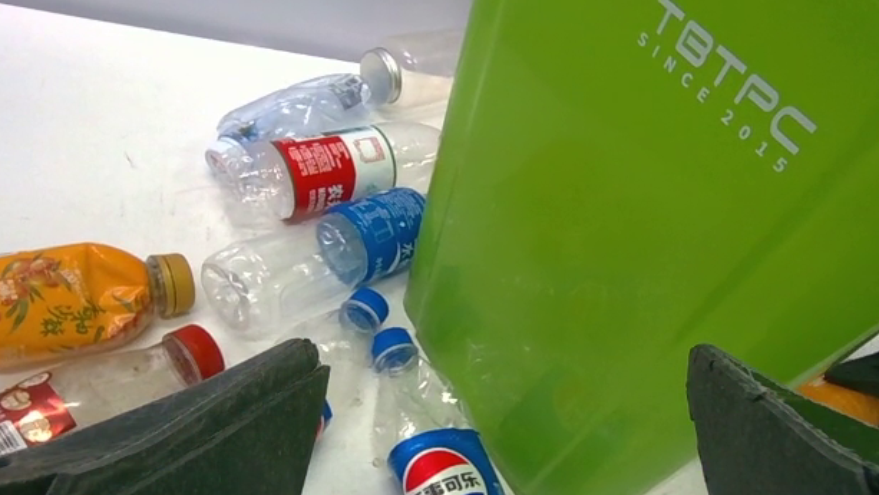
Question: If the orange bottle at x=55, y=303 were pushed sideways toward the image's middle, would it go right or left?
A) right
B) left
Answer: A

Question: To centre the slanting bottle at x=98, y=386 in view, should the wrist camera pan left or right?
A) left
B) right
Answer: A

Question: Which way, right or left, would I slide the gripper in a photo edit to move it toward the orange bottle at x=55, y=303?
A) right
B) left
Answer: B

Question: If this photo were flipped left to right, which half would the slanting bottle at x=98, y=386 appear in, right or left?
A) left
B) right
Answer: B

